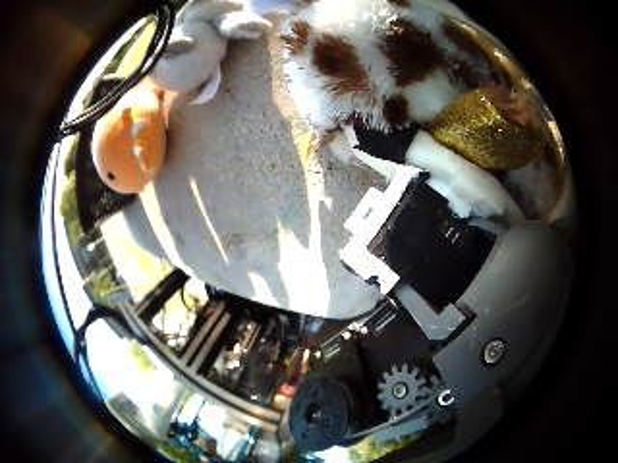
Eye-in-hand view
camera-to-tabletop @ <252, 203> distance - 131 mm.
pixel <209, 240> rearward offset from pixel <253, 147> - 65 mm.
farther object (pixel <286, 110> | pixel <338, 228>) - Pixel <338, 228>.
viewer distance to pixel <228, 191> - 130 mm.
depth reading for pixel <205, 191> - 136 mm.
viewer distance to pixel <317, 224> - 127 mm.
